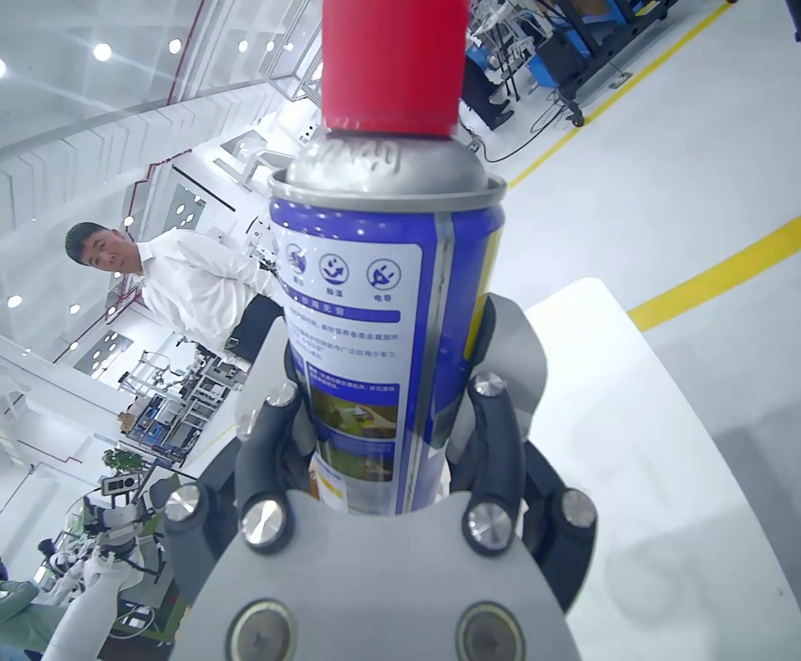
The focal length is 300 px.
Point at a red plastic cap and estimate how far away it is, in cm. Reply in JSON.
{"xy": [393, 58], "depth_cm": 5.8}
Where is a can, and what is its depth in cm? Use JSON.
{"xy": [388, 233], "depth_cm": 6.1}
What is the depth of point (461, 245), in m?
0.065
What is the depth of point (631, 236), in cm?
111.9
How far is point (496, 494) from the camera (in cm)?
6.2
